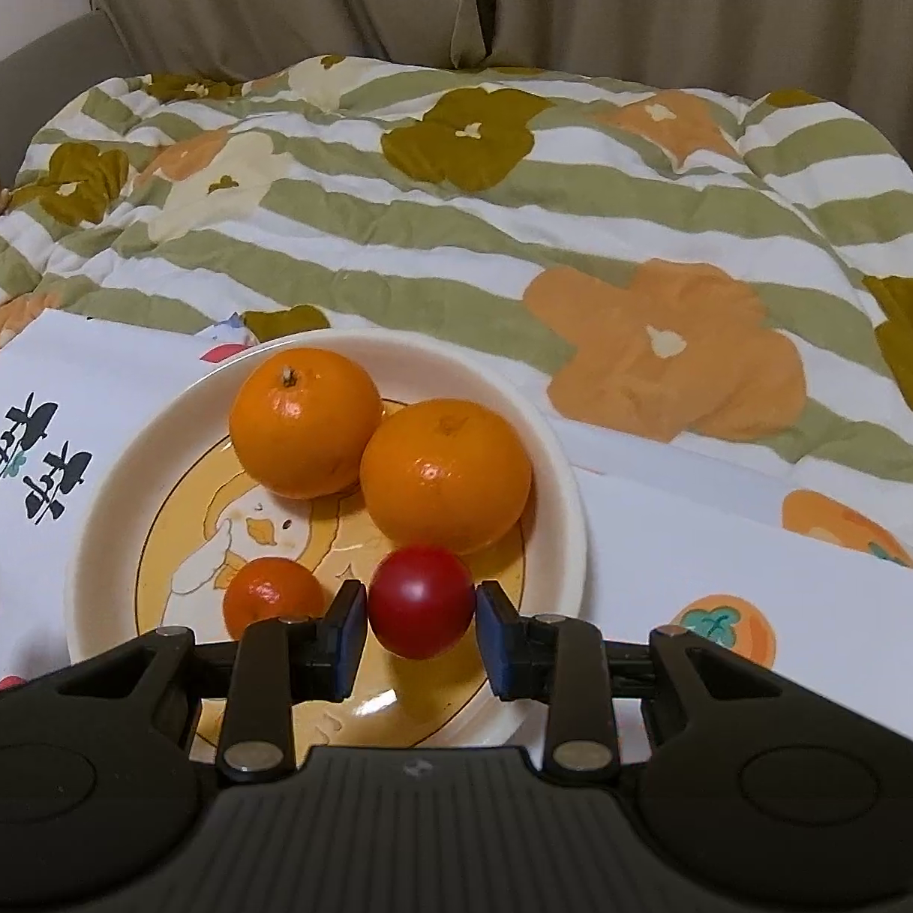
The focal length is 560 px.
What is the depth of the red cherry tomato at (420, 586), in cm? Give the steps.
Physical span ≈ 2.9 cm
Edge pixels: (420, 546), (420, 659)
Apparent span = 659 − 546 = 113 px
Depth = focal length × physical span / apparent span = 560 × 2.9 / 113 = 14.4 cm
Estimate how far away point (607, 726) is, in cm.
6.2
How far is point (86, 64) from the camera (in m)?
1.02
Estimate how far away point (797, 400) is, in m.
0.41
